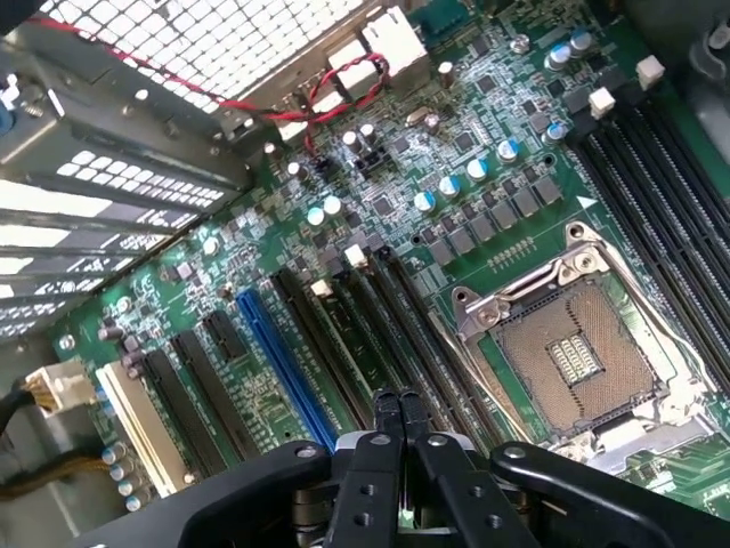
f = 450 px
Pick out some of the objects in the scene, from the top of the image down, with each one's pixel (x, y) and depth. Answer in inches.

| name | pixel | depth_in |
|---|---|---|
| cylindrical capacitor | [581, 40] | 7.1 |
| cylindrical capacitor | [558, 57] | 7.2 |
| cylindrical capacitor | [446, 71] | 7.4 |
| cylindrical capacitor | [367, 131] | 7.7 |
| cylindrical capacitor | [557, 131] | 7.2 |
| cylindrical capacitor | [350, 139] | 7.7 |
| cylindrical capacitor | [508, 150] | 7.4 |
| cylindrical capacitor | [477, 169] | 7.5 |
| green motherboard | [457, 175] | 7.9 |
| cylindrical capacitor | [449, 186] | 7.6 |
| cylindrical capacitor | [424, 201] | 7.7 |
| black expansion slot | [286, 285] | 8.1 |
| black RAM slot | [219, 327] | 8.4 |
| cylindrical capacitor | [107, 333] | 8.8 |
| blue expansion slot | [267, 335] | 8.2 |
| black RAM slot | [187, 346] | 8.5 |
| black RAM slot | [157, 368] | 8.7 |
| cylindrical capacitor | [111, 454] | 9.0 |
| white connector slot | [164, 466] | 8.6 |
| cylindrical capacitor | [119, 470] | 9.0 |

